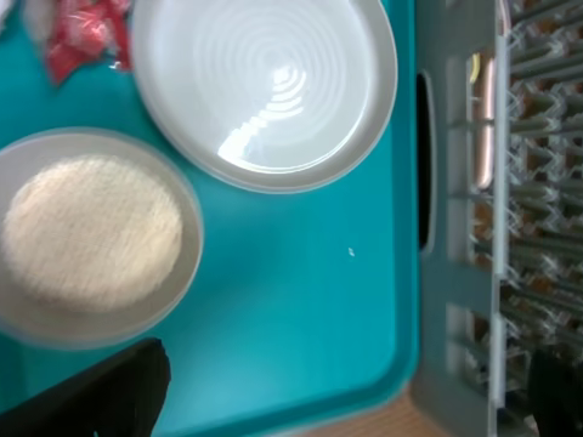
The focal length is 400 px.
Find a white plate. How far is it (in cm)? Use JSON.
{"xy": [266, 73], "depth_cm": 28.9}
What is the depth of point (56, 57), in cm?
21.8
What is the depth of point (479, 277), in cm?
28.7
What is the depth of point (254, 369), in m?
0.311
